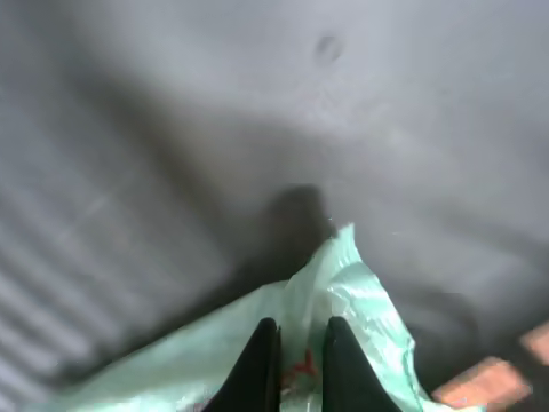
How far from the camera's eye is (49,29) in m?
0.10

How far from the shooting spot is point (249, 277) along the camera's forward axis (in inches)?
5.16

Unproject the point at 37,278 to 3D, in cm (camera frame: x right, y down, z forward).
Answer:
(-7.8, 2.4, 12.6)

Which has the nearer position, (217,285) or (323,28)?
(323,28)

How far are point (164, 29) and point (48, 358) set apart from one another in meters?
0.12

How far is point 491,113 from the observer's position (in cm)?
11.7

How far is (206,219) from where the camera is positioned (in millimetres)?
123

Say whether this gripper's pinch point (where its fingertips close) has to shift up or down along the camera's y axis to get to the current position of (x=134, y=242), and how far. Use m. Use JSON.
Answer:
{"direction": "up", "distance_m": 0.022}

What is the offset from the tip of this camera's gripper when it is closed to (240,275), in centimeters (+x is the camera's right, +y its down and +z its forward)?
(-1.6, -1.0, 3.6)

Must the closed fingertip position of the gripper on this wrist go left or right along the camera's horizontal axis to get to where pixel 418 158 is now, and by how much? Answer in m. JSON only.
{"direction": "right", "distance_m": 0.043}

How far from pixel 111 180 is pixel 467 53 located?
11.6 centimetres

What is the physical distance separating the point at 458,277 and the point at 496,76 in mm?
73

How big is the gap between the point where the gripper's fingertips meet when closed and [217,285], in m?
0.04

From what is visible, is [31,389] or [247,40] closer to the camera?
[247,40]

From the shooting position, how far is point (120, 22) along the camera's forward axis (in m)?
0.10

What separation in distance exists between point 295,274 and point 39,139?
89 mm

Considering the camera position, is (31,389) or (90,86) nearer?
(90,86)

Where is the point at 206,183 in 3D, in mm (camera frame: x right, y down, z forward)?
(-21, -7, 118)

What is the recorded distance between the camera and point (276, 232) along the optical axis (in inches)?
4.96

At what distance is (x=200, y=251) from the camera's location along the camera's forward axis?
127mm

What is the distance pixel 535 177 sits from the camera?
125mm

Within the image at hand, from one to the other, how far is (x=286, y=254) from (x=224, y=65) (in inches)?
2.50

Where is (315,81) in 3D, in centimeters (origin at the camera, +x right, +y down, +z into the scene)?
(1.2, -3.7, 11.1)

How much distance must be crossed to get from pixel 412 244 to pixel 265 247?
0.173 ft

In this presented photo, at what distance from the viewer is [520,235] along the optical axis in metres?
0.13
